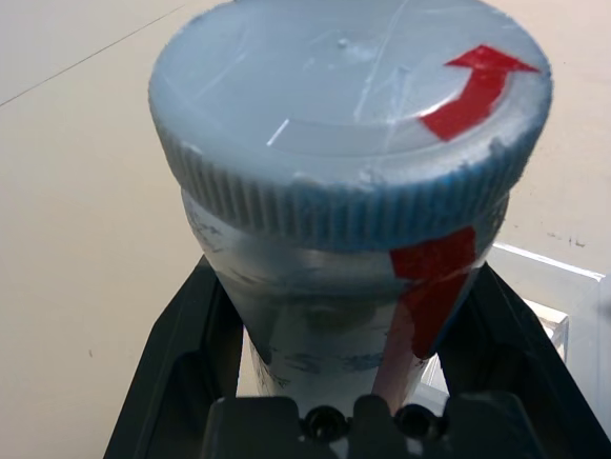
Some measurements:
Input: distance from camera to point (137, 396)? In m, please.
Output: 0.074 m
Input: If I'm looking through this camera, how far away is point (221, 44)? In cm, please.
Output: 6.8 cm
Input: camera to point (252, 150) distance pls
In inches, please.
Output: 2.2 in
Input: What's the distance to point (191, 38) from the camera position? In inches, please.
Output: 2.7 in
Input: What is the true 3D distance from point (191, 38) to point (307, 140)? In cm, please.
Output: 3.0 cm
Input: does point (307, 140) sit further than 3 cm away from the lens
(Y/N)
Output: Y
